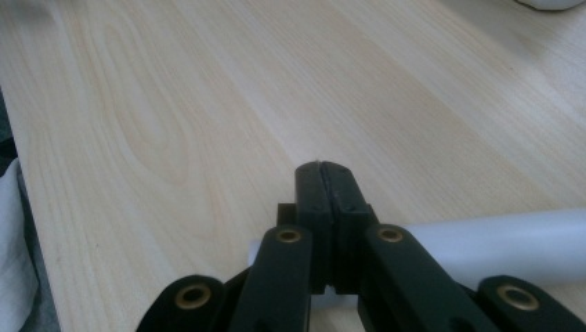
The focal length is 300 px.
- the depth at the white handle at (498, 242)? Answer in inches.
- The white handle at (498, 242) sits about 3.5 inches away.
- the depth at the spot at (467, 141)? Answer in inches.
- The spot at (467, 141) sits about 5.6 inches away.
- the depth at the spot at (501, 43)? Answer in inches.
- The spot at (501, 43) sits about 6.6 inches away.
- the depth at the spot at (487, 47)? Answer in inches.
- The spot at (487, 47) sits about 6.6 inches away.
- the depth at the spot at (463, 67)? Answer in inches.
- The spot at (463, 67) sits about 6.4 inches away.
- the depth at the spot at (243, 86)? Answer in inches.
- The spot at (243, 86) sits about 6.4 inches away.
